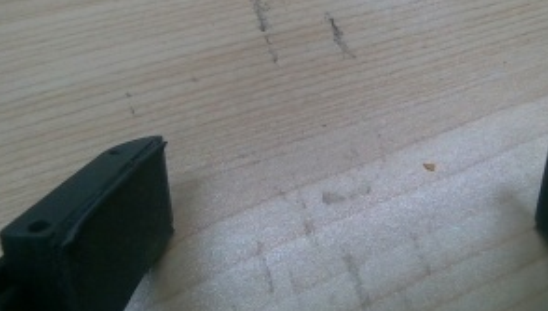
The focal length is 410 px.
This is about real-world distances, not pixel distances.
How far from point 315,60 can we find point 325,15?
0.018m

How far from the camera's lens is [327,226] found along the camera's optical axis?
0.325ft

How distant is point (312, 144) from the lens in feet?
0.355

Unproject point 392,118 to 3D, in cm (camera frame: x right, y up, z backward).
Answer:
(3.3, 1.0, -10.9)

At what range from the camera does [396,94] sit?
4.41 inches

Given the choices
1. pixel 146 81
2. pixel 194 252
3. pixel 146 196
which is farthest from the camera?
pixel 146 81

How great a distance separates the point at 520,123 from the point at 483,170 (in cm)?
1.9

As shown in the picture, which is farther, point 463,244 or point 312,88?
point 312,88

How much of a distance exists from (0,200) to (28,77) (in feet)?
0.124

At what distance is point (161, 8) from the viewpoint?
0.132 m

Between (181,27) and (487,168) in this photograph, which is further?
(181,27)

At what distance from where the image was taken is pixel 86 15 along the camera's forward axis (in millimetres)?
133

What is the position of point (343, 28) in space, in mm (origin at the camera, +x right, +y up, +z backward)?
(22, 40, -123)

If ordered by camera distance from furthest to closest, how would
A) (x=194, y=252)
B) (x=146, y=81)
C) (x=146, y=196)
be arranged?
1. (x=146, y=81)
2. (x=194, y=252)
3. (x=146, y=196)

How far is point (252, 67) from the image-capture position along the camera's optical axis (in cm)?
12.0

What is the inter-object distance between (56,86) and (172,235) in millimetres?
60

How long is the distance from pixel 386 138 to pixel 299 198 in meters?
0.029

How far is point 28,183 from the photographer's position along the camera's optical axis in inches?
4.38

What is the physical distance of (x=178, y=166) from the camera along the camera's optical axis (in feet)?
0.359

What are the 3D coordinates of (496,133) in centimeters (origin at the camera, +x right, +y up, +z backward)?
(6.1, 0.6, -10.4)

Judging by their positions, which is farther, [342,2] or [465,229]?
[342,2]

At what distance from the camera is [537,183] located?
0.098 m
